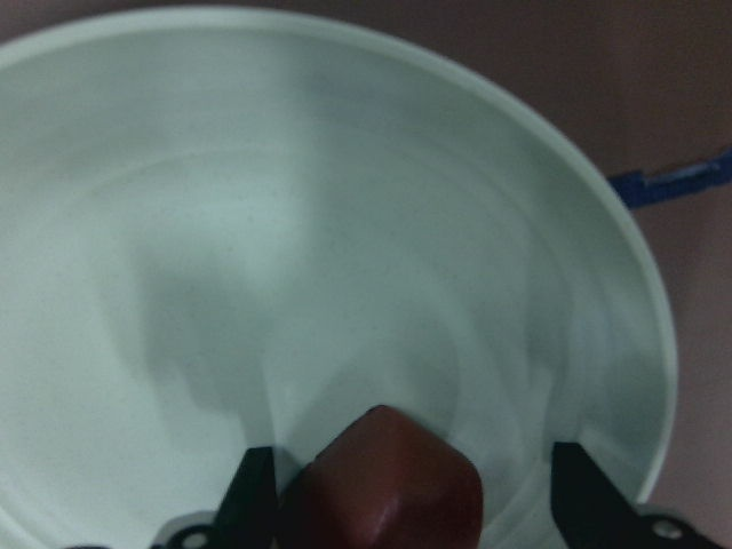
Looking at this photo, is point (17, 88) or point (386, 515) farther from where the picture was taken? The more distant is point (386, 515).
Can you measure point (541, 208) to point (216, 48)? 74 mm or so.
What's farther from the viewpoint: point (541, 208) or point (216, 48)? Point (541, 208), by depth.
What is the distance between the camera and point (567, 410)? Approximately 143 mm.
Would point (281, 304) be more than 300 mm from the camera in this shot? no
Can you tell how far point (318, 228) is from the camera? It's 123 mm away.
